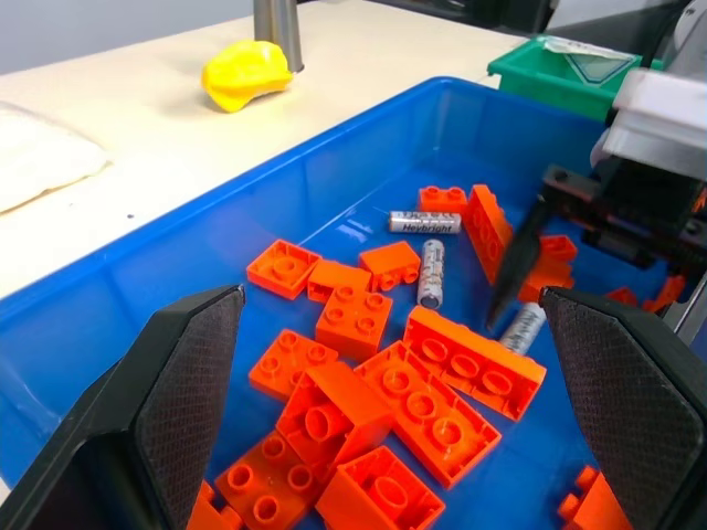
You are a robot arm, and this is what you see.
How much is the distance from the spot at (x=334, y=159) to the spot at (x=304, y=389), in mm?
It's about 149 millimeters.
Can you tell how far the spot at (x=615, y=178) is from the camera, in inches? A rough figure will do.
Close to 7 inches.
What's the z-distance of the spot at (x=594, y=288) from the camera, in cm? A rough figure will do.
Somewhere near 25 centimeters.
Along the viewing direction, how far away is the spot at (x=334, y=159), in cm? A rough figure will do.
Maybe 26 centimeters.
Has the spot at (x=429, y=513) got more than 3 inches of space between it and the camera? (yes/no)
Yes
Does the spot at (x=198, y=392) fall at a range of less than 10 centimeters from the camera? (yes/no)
Yes
